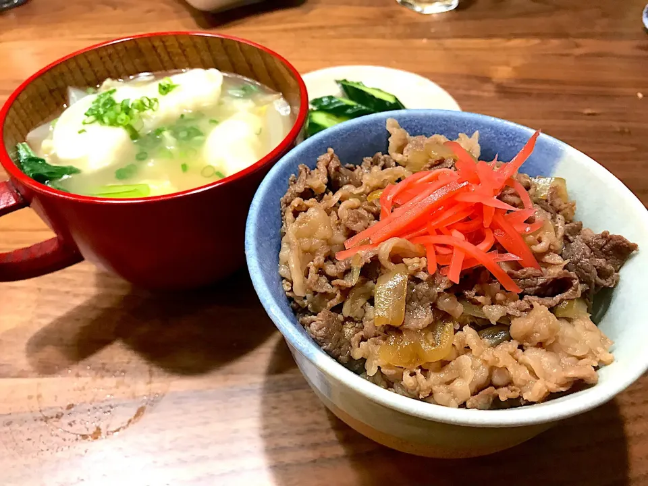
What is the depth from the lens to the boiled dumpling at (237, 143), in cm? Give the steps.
Edge pixels: (204, 160), (262, 123)
Actual size parallel to the image plane ≈ 3.2 cm
Apparent size = √((262 − 204)² + (160 − 123)²) = 69 px
Focal length ≈ 530 px
Distance = focal length × actual size / apparent size = 530 × 3.2 / 69 = 24.6 cm
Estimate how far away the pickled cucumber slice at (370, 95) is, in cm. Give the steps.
Edge pixels: (336, 80), (402, 109)
Actual size parallel to the image plane ≈ 4.5 cm
Apparent size = √((402 − 336)² + (109 − 80)²) = 72 px
Distance = focal length × actual size / apparent size = 530 × 4.5 / 72 = 33.1 cm
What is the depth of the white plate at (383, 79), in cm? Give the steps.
Edge pixels: (304, 83), (451, 96)
Actual size parallel to the image plane ≈ 10.1 cm
Apparent size = √((451 − 304)² + (96 − 83)²) = 148 px
Distance = focal length × actual size / apparent size = 530 × 10.1 / 148 = 36.2 cm
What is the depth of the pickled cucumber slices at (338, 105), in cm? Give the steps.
Edge pixels: (310, 101), (373, 112)
Actual size parallel to the image plane ≈ 4.0 cm
Apparent size = √((373 − 310)² + (112 − 101)²) = 64 px
Distance = focal length × actual size / apparent size = 530 × 4.0 / 64 = 33.1 cm
